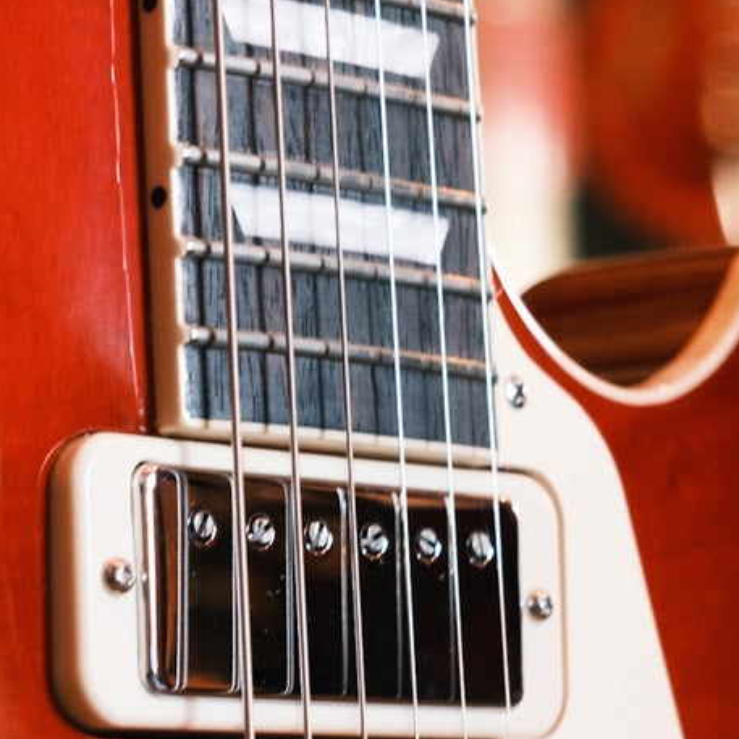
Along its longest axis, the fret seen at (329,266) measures 1.8 inches.
